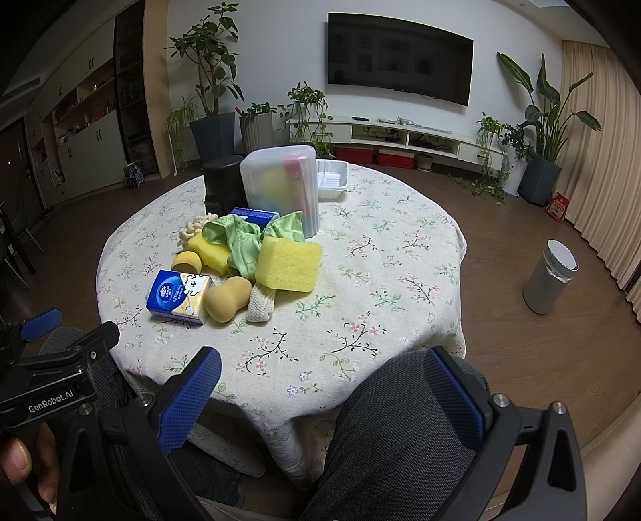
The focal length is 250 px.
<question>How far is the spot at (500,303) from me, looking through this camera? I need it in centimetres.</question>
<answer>Its depth is about 88.5 cm.</answer>
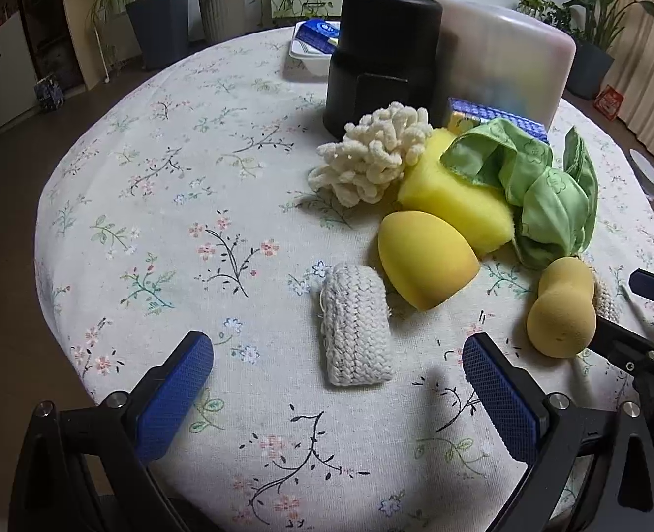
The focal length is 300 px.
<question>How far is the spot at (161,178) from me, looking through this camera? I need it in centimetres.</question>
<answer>Its depth is about 19.1 cm.</answer>
